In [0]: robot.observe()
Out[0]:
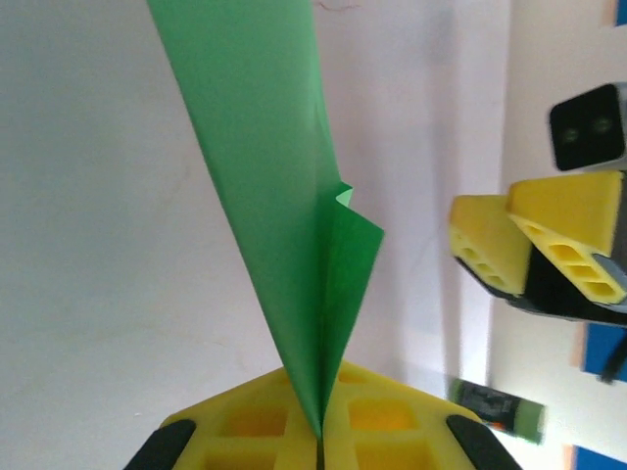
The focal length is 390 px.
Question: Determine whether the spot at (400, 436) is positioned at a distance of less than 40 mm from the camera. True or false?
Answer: False

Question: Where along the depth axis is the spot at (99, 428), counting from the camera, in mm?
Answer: 174

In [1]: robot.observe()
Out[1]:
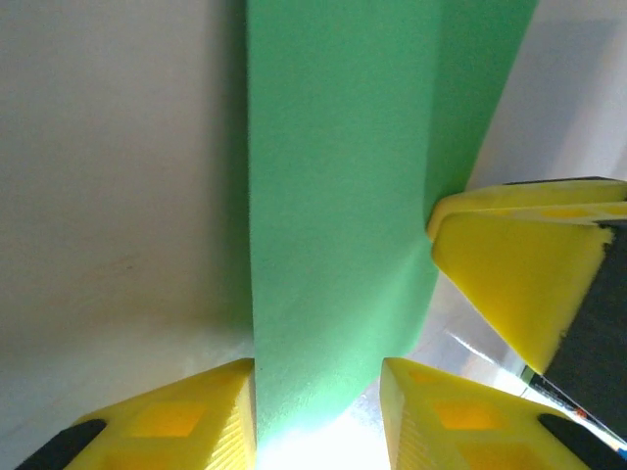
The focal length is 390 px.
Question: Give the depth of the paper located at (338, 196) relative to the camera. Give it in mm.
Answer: 93

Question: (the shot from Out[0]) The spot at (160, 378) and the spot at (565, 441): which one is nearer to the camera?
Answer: spot at (160, 378)

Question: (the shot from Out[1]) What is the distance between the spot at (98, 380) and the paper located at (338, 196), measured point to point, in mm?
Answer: 63

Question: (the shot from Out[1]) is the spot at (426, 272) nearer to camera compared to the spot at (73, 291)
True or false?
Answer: False

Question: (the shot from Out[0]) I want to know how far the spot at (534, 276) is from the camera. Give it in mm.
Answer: 206

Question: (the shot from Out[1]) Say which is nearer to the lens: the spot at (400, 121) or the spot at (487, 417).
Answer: spot at (487, 417)

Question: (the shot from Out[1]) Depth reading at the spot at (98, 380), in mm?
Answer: 71

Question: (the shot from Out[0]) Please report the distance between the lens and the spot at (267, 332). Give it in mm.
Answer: 250

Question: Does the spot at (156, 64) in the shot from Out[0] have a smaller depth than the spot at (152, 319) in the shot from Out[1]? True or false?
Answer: False

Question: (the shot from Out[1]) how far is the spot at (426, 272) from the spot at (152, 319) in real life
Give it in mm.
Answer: 104

